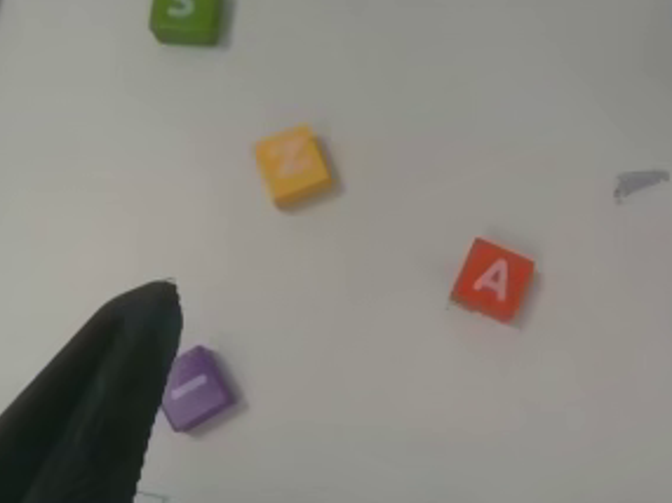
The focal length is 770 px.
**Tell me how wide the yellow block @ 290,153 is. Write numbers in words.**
one inch

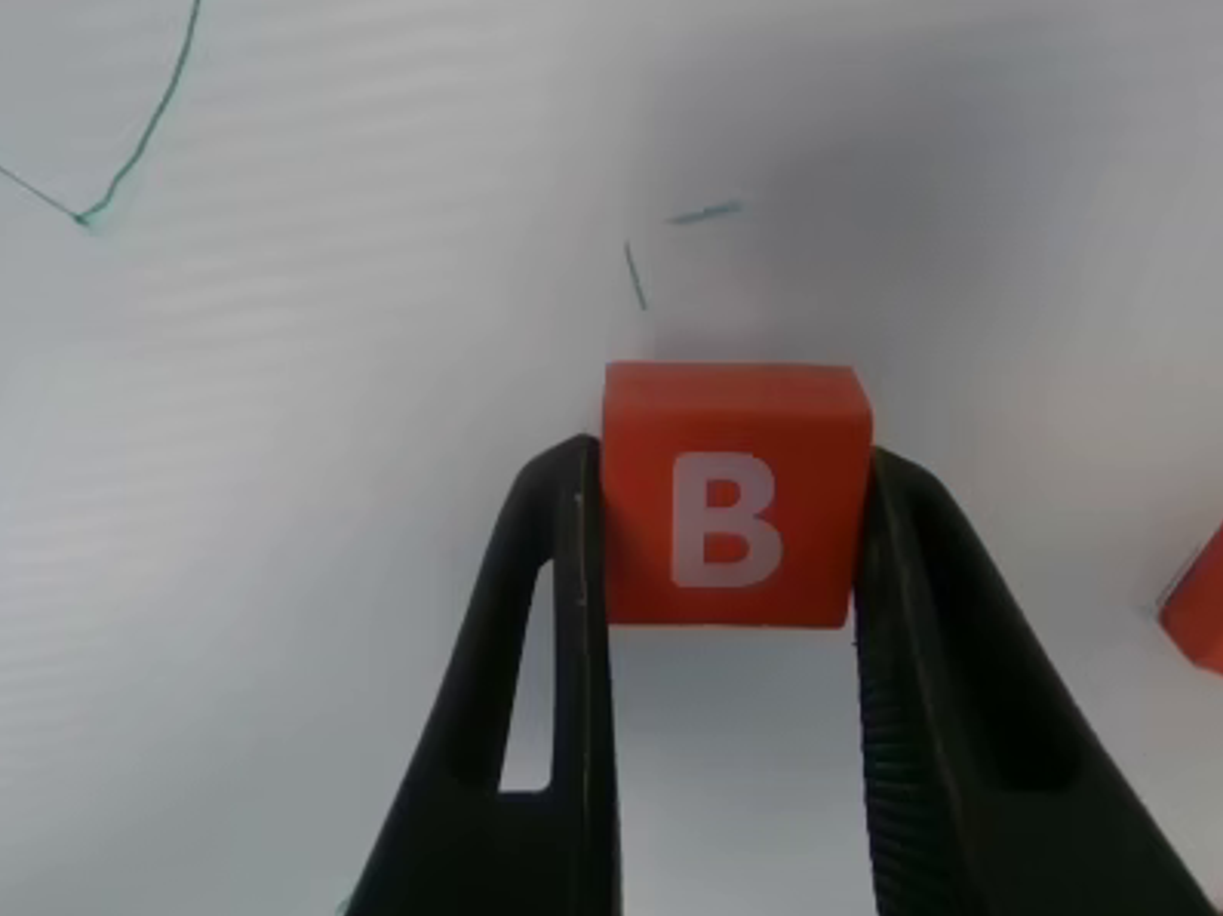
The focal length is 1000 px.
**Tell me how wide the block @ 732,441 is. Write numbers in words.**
one inch

